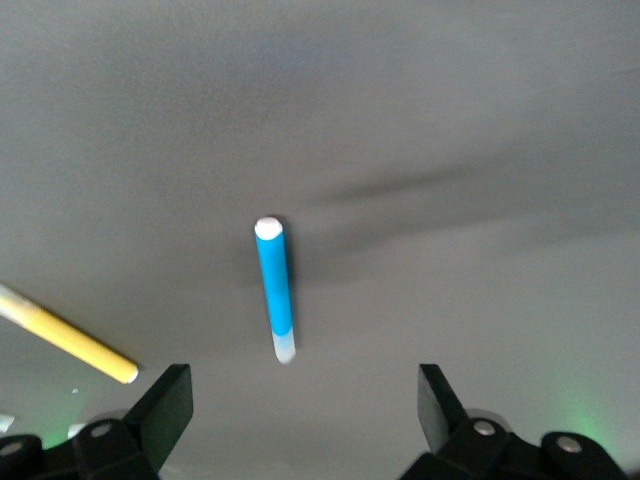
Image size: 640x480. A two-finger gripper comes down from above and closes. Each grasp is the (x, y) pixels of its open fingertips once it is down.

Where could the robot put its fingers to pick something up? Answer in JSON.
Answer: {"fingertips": [[252, 299], [306, 301]]}

